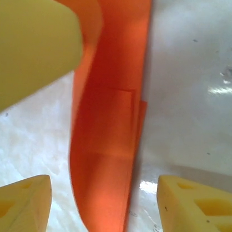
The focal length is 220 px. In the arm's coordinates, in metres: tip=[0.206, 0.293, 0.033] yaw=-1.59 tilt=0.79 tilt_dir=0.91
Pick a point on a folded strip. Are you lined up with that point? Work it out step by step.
Folded strip: at (108, 133)
Going straight down, the gripper lands at: (134, 170)
Offset right in the image ≈ -0.015 m
Offset up in the image ≈ 0.018 m
Image right, in the arm's axes = (cos(yaw), sin(yaw)) = (cos(-1.59), sin(-1.59)) = (-0.019, -1.000)
Image up, in the arm's axes = (-sin(yaw), cos(yaw)) = (1.000, -0.019)
Move = offset right × image right + offset up × image up = -0.015 × (-0.019, -1.000) + 0.018 × (1.000, -0.019) = (0.018, 0.015) m
Target = tip + move = (0.206, 0.293) + (0.018, 0.015) = (0.224, 0.308) m
Distance to move = √(0.018² + 0.015²) = 0.023 m
Lined up (within 0.02 m)? 0.023 ≥ 0.02, so no
